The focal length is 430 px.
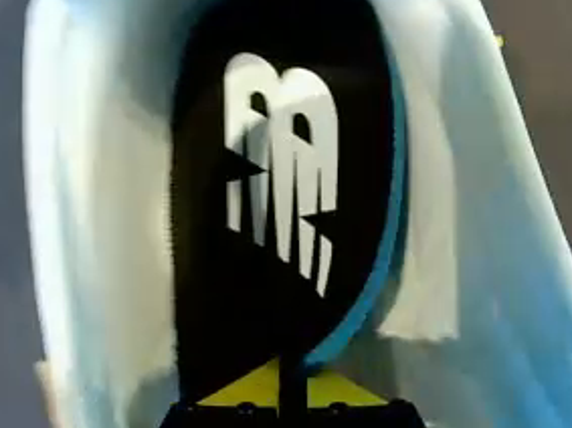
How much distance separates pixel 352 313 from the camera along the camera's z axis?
0.108 m

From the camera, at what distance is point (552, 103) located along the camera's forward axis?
0.131m

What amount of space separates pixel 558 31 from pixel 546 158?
0.052m

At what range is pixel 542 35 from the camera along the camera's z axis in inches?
5.10

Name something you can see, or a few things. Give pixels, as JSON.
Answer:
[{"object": "white logo", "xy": [288, 172]}]

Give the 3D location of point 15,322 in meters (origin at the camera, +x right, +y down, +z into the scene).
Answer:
(-0.121, 0.049, 0.158)

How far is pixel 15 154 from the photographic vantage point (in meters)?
0.154

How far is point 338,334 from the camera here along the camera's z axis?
0.109 m

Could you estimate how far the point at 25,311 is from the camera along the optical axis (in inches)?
6.20

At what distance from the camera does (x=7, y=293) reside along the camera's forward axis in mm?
158

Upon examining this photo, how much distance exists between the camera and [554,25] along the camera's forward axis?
0.129m

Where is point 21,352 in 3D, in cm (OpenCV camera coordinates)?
(-12.0, 6.3, 15.9)
